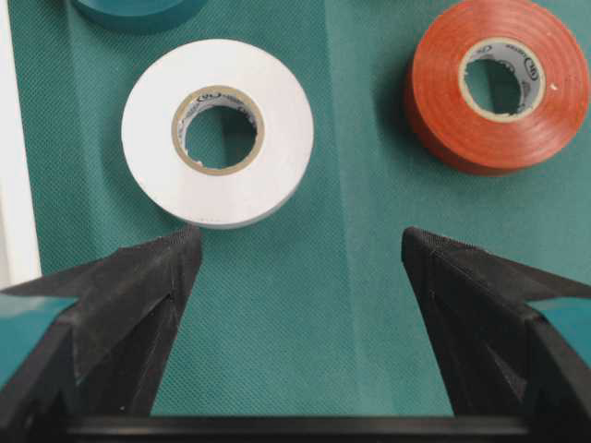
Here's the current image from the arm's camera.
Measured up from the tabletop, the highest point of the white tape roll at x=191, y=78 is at 1.9 centimetres.
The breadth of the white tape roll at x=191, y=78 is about 7.6 centimetres.
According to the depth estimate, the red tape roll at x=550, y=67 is 24.0 centimetres from the camera.
